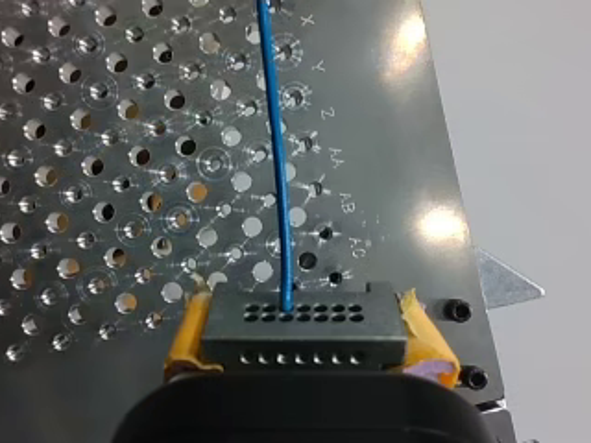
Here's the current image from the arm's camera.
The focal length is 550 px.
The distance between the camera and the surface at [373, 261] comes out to 24.2cm.
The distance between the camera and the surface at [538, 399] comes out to 26.3cm.
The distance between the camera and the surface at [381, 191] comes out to 24.2cm.
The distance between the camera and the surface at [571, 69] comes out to 26.2cm.
